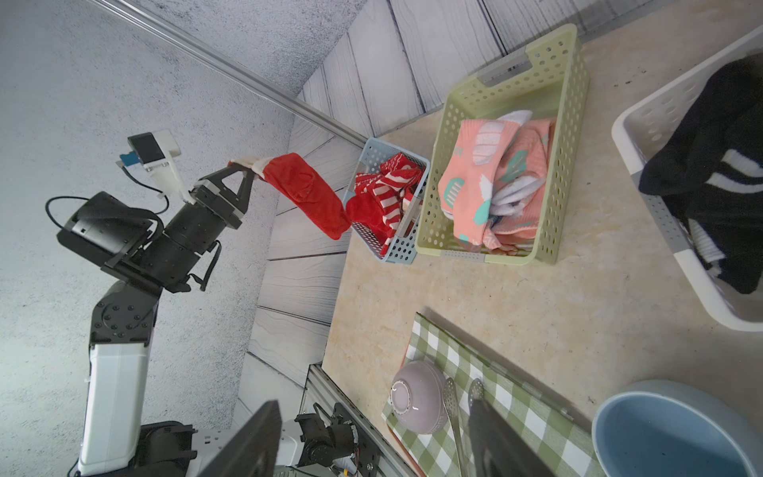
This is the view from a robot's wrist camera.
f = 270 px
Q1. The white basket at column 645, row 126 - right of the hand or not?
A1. Yes

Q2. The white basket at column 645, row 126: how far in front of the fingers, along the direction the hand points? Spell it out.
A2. Twenty-four centimetres

